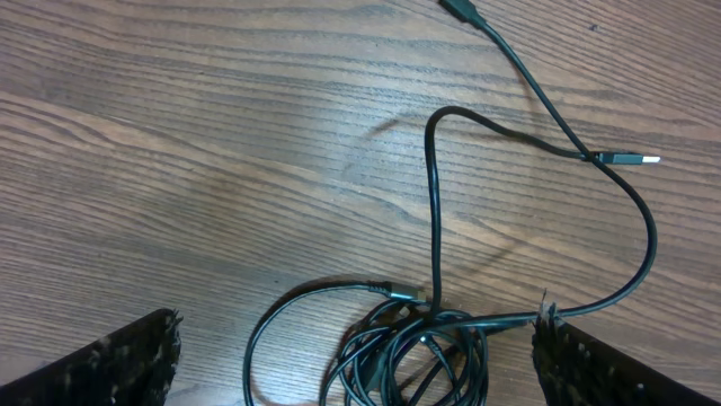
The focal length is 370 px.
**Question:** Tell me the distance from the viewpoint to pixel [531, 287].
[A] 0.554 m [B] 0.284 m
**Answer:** [B] 0.284 m

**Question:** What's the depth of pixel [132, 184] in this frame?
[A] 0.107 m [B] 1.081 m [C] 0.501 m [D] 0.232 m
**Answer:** [D] 0.232 m

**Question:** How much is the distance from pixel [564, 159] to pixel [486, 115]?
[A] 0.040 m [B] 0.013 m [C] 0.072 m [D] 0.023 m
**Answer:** [C] 0.072 m

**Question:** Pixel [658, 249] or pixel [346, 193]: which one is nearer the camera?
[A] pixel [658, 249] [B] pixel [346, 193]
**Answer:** [B] pixel [346, 193]

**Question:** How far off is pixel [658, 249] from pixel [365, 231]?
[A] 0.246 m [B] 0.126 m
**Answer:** [A] 0.246 m

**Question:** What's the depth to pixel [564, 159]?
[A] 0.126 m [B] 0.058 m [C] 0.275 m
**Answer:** [C] 0.275 m

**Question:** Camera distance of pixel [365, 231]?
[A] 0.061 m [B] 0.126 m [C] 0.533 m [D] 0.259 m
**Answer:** [D] 0.259 m

